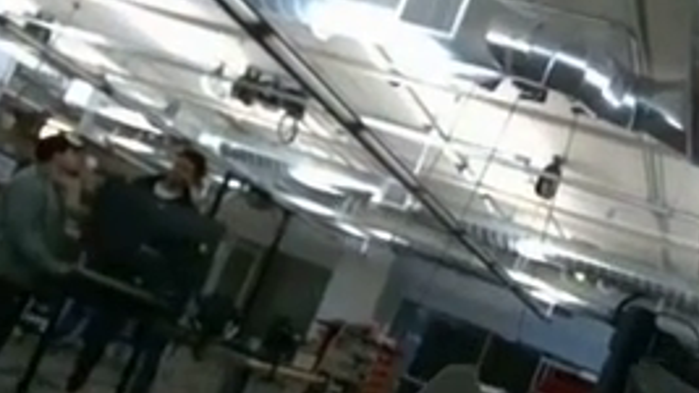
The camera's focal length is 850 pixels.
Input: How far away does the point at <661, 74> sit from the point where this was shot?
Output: Around 354 cm.
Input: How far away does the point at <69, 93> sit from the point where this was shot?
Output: Around 518 cm.
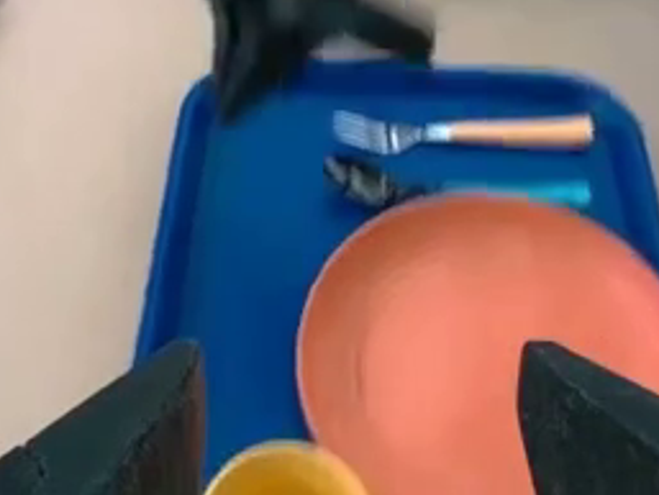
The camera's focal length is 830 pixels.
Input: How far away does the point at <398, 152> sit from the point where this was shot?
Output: Around 71 cm.
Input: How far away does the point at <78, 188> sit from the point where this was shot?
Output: Around 67 cm.
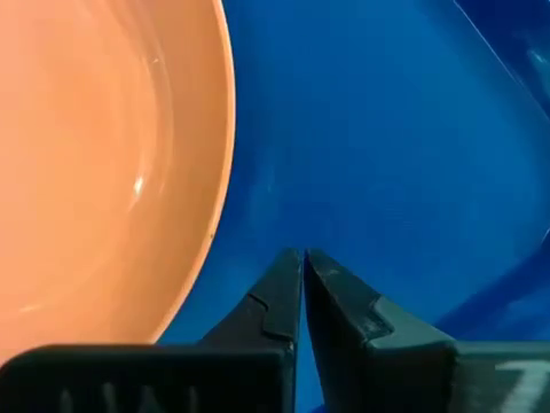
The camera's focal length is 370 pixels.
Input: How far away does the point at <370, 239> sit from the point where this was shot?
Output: Around 16 cm.
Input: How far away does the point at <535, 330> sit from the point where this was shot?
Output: Around 14 cm.
